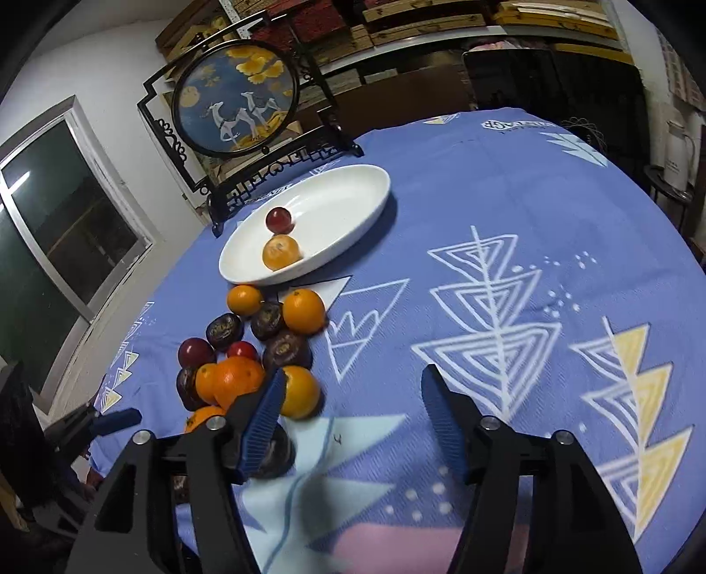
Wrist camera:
Input: camera to the spot at column 385, row 87 distance pls
Output: I'd say 967 mm.
Input: camera to the spot at column 324, row 213 distance pls
Output: I'd say 382 mm.
Input: camera to the spot at column 420, row 507 distance pls
Output: I'd say 107 mm.
Input: camera to the spot at column 434, row 226 distance pls
Output: I'd say 270 mm.
Input: camera to the spot at column 361, row 126 distance pls
Output: I'd say 1133 mm.
